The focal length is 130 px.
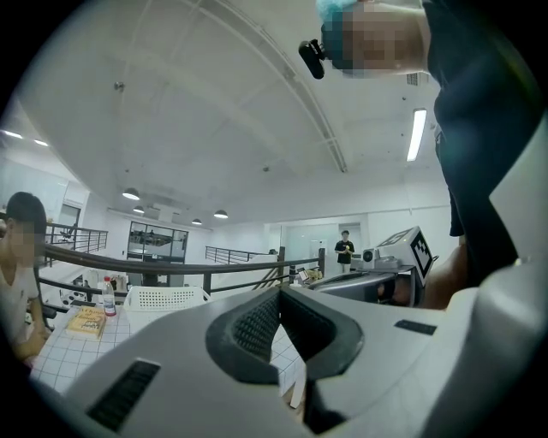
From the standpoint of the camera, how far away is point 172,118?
1.85m

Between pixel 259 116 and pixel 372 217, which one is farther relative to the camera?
pixel 372 217

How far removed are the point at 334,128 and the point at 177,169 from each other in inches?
185.85

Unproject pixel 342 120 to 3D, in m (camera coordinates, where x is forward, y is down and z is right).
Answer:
(1.851, -1.842, 1.219)

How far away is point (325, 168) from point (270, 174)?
173.4 cm

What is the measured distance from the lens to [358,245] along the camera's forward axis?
4.47m

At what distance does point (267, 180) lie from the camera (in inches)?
174.14

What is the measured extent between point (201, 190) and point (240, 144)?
326.4cm

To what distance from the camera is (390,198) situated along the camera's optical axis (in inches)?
97.51

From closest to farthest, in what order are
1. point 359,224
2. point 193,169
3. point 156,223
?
point 193,169, point 359,224, point 156,223

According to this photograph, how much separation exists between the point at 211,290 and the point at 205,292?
0.58 m

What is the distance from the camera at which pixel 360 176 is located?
117.52 inches

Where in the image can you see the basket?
(162, 298)

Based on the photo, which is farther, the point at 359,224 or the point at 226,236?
the point at 226,236

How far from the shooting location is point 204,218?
21.494 ft

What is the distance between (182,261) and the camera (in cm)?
631.2

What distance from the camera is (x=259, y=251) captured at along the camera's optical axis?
16.339ft

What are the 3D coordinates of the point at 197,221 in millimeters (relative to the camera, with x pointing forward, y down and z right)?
(6026, 70, -3987)
